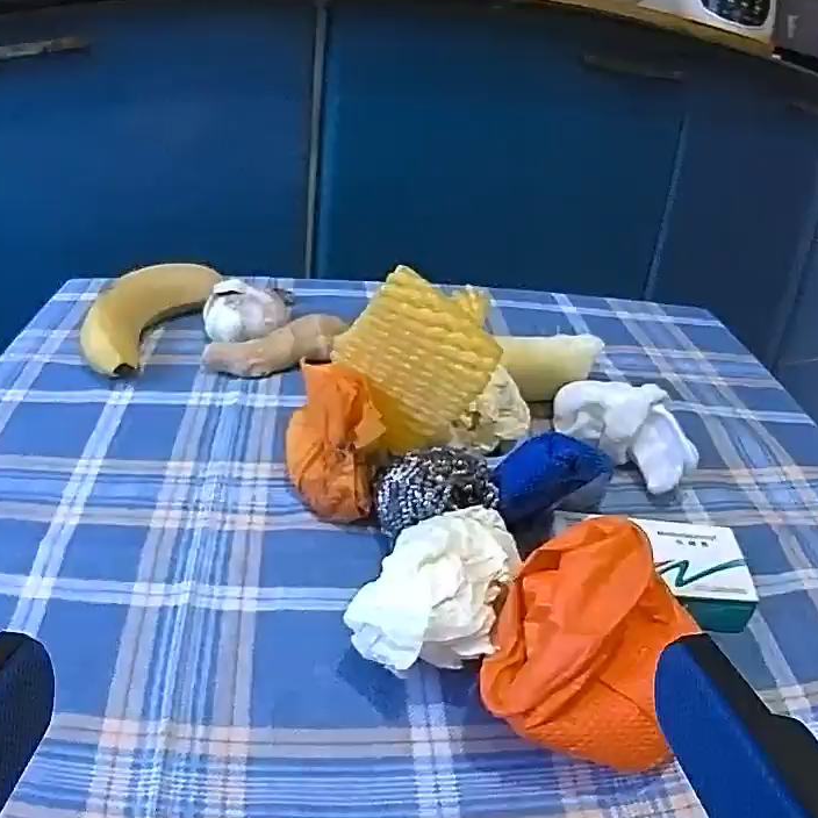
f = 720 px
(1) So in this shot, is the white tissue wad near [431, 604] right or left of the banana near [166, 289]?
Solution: right
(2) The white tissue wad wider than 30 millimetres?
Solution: yep
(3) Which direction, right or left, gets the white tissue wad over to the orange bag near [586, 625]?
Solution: right
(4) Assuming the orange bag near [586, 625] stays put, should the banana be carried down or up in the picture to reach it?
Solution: down
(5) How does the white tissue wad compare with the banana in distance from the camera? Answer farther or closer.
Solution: closer
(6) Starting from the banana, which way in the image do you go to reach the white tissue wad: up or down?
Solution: down
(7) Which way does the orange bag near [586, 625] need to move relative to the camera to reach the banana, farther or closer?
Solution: farther
